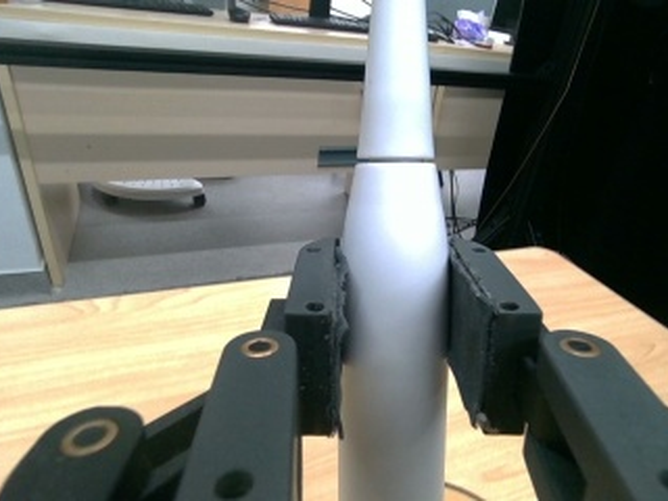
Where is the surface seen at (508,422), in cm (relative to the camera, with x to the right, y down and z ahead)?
(3.1, 3.0, 7.9)

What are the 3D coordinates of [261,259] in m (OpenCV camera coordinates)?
(-0.239, 0.031, 1.519)

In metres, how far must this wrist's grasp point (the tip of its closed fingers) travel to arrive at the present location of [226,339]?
0.272

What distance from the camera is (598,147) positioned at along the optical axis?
123.0cm

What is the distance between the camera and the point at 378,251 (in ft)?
0.309

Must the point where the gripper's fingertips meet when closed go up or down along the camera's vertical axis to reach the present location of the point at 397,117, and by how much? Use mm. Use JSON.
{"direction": "up", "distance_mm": 36}

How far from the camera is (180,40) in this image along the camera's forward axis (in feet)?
3.545

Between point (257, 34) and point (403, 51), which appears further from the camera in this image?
point (257, 34)

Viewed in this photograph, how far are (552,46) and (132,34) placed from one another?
1020mm

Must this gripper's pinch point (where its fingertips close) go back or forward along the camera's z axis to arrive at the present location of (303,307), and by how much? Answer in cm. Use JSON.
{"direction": "back", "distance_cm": 3.6}

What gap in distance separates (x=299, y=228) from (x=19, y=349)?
1419mm

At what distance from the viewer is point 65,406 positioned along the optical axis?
292 millimetres

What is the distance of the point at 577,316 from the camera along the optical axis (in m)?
0.433

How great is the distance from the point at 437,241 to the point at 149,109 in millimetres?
1248

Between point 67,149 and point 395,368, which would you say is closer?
point 395,368

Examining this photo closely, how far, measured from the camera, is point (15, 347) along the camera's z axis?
331 mm

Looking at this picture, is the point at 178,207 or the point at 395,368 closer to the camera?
the point at 395,368

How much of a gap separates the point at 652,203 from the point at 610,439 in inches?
52.30

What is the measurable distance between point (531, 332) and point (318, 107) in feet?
4.343

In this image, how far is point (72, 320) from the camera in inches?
14.19

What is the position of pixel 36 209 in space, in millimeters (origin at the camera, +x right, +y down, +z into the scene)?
(-774, -106, 1191)

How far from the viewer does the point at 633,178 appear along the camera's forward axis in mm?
1162

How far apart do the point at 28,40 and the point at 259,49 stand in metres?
0.531

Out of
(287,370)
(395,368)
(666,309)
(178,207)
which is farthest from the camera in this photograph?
(178,207)

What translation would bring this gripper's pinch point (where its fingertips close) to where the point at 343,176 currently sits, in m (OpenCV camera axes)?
(0.034, -0.360, 2.047)

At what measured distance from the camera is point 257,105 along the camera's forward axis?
1.264 m

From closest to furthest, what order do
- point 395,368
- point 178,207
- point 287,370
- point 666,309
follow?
point 287,370
point 395,368
point 666,309
point 178,207
